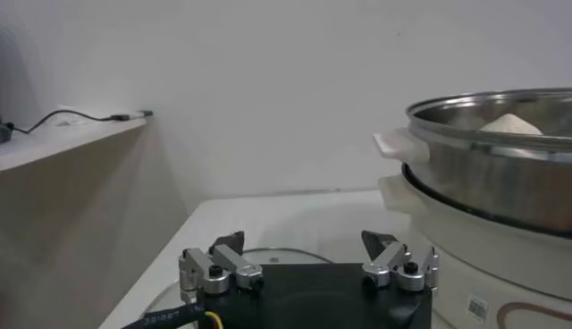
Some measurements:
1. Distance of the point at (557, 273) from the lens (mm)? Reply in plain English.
The point at (557, 273) appears at a camera distance of 218mm.
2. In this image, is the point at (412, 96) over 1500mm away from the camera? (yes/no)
No
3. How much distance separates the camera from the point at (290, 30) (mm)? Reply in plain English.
In camera coordinates, the point at (290, 30) has a depth of 588mm.
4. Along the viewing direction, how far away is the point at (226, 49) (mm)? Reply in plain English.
The distance from the camera to the point at (226, 49) is 612mm.
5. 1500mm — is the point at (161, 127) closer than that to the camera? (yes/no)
Yes
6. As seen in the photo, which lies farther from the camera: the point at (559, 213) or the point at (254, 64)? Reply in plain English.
From the camera's viewpoint, the farther of the point at (559, 213) and the point at (254, 64) is the point at (254, 64).
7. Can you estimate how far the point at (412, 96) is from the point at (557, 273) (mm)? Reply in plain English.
The distance of the point at (557, 273) from the point at (412, 96) is about 452mm.
